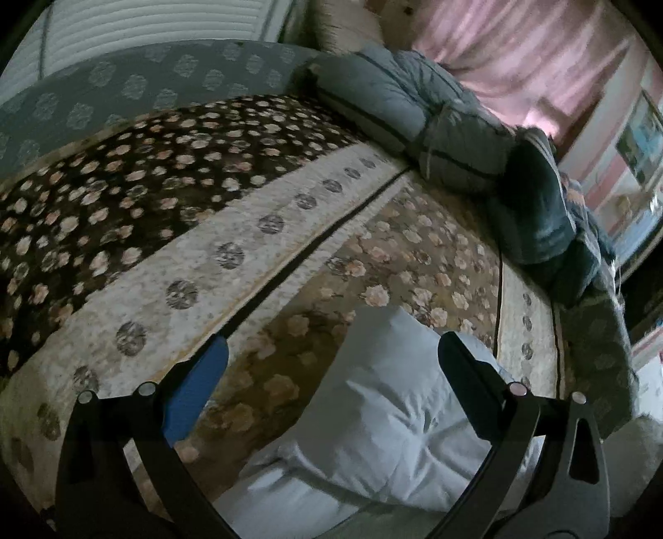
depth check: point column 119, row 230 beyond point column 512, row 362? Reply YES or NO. NO
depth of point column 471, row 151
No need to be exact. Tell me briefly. About 0.70 m.
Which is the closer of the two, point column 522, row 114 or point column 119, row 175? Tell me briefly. Point column 119, row 175, I think.
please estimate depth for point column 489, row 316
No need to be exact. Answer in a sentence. That's 0.48 m.
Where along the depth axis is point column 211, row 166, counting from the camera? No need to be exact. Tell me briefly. Depth: 0.47 m.
